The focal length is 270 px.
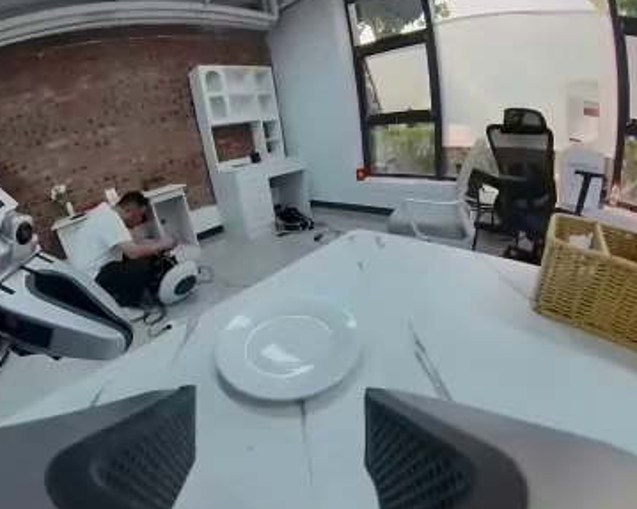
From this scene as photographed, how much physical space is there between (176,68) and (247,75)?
2.792 ft

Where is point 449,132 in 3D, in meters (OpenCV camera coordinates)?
(1.390, -1.267, 2.601)

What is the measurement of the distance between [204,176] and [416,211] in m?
2.548

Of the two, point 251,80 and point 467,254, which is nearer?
point 467,254

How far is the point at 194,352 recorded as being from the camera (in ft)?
0.901

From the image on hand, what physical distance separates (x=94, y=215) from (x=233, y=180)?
4.933ft

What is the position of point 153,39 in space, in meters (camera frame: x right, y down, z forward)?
(-1.701, -2.388, 2.137)

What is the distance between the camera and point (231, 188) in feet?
9.201

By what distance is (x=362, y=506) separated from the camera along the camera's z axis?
5.30 inches

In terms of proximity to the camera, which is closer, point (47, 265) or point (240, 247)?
point (47, 265)

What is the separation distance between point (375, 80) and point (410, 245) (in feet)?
10.508

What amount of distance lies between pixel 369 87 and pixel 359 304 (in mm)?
3393

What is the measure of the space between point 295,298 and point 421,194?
2763 millimetres

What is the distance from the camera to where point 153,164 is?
8.228 ft

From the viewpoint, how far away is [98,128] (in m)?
1.997

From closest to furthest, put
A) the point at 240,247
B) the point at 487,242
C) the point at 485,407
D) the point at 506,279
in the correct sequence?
1. the point at 485,407
2. the point at 506,279
3. the point at 487,242
4. the point at 240,247

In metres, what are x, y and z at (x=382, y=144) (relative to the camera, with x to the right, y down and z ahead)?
(0.799, -1.340, 3.182)

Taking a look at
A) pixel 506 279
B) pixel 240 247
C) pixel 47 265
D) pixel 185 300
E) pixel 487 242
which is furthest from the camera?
pixel 240 247

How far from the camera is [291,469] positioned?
0.160 m

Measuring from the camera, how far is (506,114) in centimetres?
157.4

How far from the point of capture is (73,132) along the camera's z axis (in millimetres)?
1828

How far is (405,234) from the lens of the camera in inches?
61.31

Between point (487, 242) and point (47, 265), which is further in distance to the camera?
point (487, 242)
